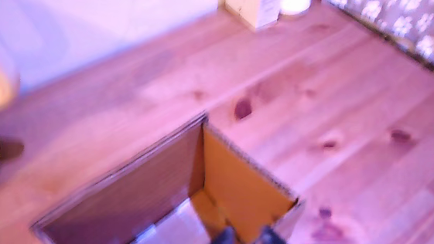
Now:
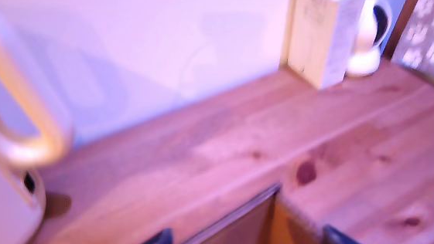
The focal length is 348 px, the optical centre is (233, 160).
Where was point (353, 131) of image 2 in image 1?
[285, 69]
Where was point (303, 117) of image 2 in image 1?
[241, 57]
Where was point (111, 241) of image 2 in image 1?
[67, 177]
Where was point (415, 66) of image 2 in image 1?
[343, 5]
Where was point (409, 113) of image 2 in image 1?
[335, 50]
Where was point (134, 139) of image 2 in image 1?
[78, 83]
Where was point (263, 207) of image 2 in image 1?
[195, 133]
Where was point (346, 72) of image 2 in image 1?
[280, 12]
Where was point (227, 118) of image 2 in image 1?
[169, 60]
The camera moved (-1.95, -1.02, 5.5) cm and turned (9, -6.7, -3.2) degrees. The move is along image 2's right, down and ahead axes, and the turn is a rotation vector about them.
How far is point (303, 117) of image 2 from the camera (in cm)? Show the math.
Match in image 1: (241, 57)
Lens distortion: small
With the camera's turn undone = (241, 57) rotated by (-9, 6.7, 3.2) degrees = (285, 115)
Disparity in x = 285 − 303 = -18 px
Pixels from centre = 285 − 233 = 52 px
Depth = (focal length × move right − pixels from centre × move ahead) ÷ disparity = (348 × (-1.95) − 52 × 5.5) ÷ (-18) = (-678.6 − 286) ÷ (-18) = -964.6 ÷ (-18) = 53.6 cm
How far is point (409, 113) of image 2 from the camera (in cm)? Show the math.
Match in image 1: (335, 50)
Lens distortion: small
With the camera's turn undone = (335, 50) rotated by (-9, 6.7, 3.2) degrees = (381, 111)
Disparity in x = 381 − 409 = -28 px
Pixels from centre = 381 − 233 = 148 px
Depth = (focal length × move right − pixels from centre × move ahead) ÷ disparity = (348 × (-1.95) − 148 × 5.5) ÷ (-28) = (-678.6 − 814) ÷ (-28) = -1492.6 ÷ (-28) = 53.3 cm
